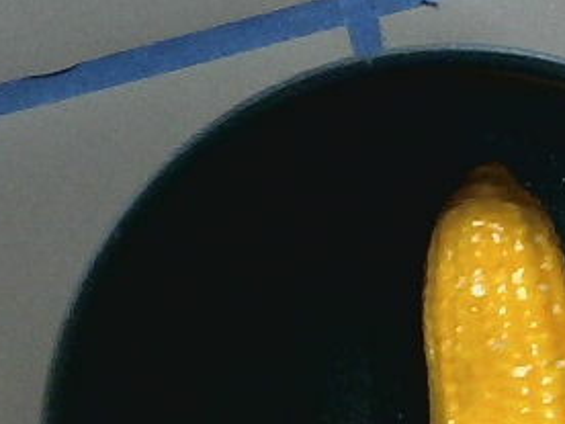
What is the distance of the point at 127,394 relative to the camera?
10.55 inches

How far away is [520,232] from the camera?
9.24 inches

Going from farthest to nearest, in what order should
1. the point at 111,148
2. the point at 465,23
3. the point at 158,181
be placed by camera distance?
1. the point at 111,148
2. the point at 465,23
3. the point at 158,181

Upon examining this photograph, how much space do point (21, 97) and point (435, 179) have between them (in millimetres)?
132

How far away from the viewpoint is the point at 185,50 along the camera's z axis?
0.979ft

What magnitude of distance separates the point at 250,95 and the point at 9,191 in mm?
81

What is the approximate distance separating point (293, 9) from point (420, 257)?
8.6 cm

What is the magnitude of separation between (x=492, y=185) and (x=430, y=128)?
2.9 centimetres

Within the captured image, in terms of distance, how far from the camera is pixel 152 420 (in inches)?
10.86

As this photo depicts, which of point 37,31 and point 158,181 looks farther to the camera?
point 37,31

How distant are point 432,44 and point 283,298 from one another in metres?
0.089

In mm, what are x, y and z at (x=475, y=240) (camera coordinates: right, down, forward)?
(48, 7, 235)

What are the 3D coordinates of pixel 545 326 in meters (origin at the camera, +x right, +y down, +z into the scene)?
(0.064, 0.028, 0.228)

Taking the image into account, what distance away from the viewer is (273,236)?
291 mm

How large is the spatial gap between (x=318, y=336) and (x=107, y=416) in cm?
6.5

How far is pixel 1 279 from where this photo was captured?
1.022 ft

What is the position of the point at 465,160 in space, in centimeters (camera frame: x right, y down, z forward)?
(5.4, -1.5, 27.6)

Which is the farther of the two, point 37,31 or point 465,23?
point 37,31

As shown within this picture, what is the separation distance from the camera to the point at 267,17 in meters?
0.293

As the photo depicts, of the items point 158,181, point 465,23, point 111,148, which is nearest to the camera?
point 158,181

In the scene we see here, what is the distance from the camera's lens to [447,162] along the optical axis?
0.278 metres

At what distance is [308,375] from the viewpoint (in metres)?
0.291
